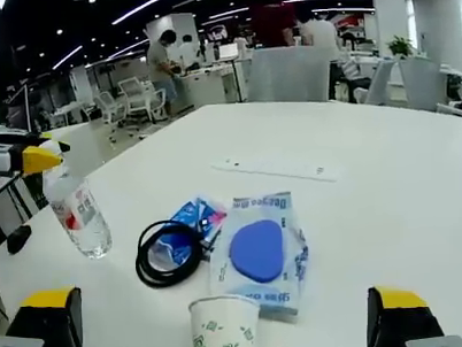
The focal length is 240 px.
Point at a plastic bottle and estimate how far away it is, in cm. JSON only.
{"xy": [79, 221], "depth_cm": 28.7}
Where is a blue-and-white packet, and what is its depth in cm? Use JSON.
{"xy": [264, 251], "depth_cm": 34.4}
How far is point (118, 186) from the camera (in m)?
0.646
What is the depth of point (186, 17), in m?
5.181
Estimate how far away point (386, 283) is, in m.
0.249
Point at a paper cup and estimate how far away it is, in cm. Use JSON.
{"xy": [223, 337], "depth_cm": 19.9}
